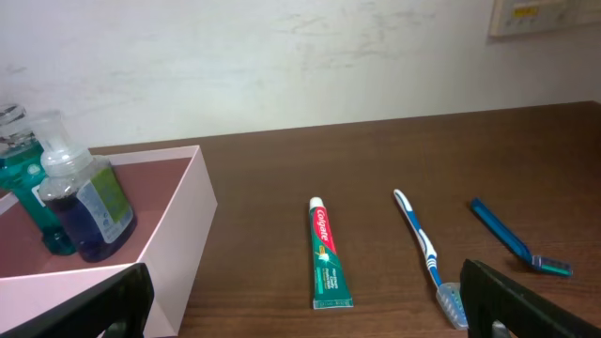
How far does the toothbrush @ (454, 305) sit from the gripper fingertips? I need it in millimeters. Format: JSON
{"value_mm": 46}
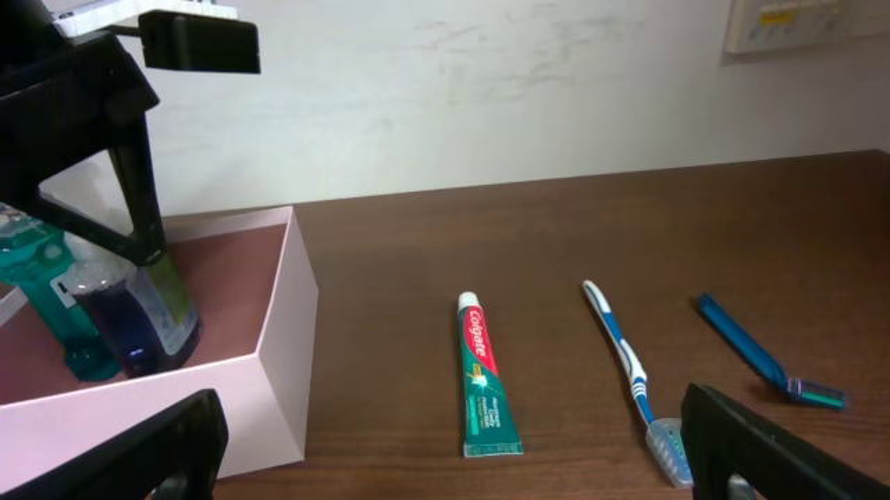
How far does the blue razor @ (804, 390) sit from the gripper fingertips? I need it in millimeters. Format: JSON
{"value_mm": 289}
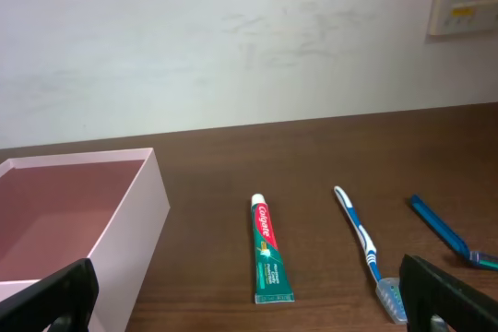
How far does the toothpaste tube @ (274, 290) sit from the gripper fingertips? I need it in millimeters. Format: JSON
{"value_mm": 194}
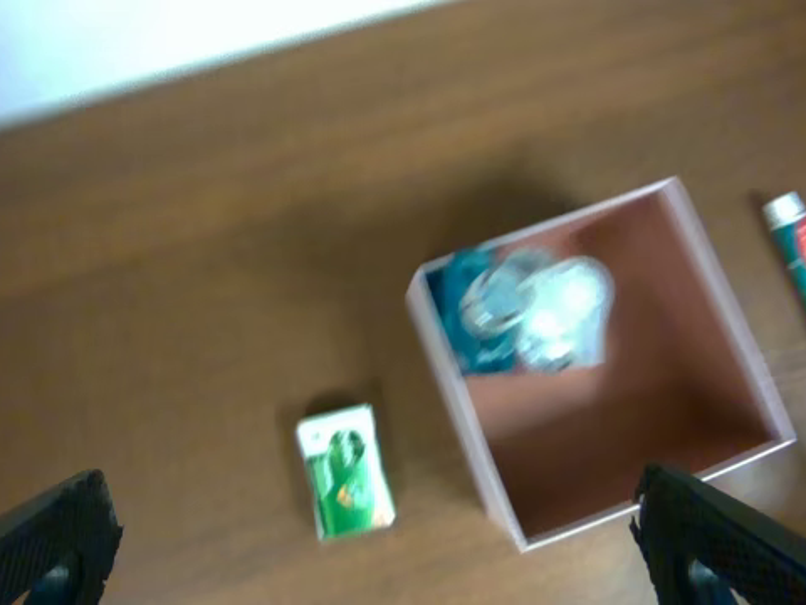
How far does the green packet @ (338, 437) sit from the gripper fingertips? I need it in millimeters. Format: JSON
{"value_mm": 322}
